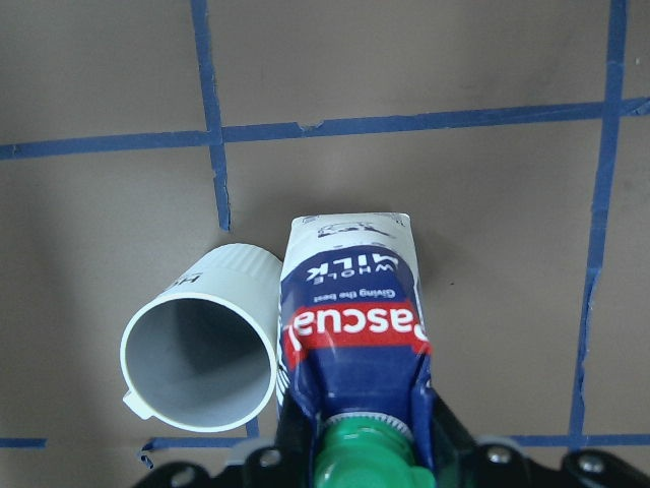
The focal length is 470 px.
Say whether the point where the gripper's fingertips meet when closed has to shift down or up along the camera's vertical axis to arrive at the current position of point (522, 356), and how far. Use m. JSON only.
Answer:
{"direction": "down", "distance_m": 0.022}

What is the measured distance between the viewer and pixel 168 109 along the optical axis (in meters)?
0.301

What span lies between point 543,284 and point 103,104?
314 millimetres

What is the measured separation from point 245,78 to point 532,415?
0.312 metres

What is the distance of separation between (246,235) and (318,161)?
0.072 m

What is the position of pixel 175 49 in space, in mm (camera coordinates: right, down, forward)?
(-96, -118, 290)

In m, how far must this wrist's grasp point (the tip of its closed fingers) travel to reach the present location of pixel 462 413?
0.222

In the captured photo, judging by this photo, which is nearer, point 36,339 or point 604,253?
point 604,253

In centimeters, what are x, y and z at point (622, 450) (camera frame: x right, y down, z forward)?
(21.9, 15.8, 35.1)

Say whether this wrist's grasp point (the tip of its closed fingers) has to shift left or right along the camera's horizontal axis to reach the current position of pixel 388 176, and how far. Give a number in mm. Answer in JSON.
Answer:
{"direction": "right", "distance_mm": 26}

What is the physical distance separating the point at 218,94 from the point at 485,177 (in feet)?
0.581

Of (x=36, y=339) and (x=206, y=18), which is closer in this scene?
(x=206, y=18)

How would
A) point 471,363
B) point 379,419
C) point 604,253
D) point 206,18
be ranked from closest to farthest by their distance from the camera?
point 379,419 < point 206,18 < point 604,253 < point 471,363

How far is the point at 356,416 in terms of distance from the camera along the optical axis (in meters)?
0.132

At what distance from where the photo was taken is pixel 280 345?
15.8cm

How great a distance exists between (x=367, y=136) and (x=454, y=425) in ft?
0.671

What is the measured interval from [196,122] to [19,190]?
138mm

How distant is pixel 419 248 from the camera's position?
316 millimetres

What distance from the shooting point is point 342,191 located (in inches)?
12.13

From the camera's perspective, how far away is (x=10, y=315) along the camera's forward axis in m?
0.355

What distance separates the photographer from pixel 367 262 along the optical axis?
17.3 centimetres

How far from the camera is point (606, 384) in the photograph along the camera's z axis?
1.101 feet

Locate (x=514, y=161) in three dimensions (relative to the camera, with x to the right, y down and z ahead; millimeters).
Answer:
(115, -50, 295)

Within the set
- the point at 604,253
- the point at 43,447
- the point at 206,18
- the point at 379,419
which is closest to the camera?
the point at 379,419

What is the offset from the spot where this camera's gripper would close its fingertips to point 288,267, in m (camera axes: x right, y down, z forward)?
(-0.029, -0.048, 0.041)

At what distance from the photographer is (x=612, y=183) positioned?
0.294 m

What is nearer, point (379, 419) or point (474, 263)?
point (379, 419)
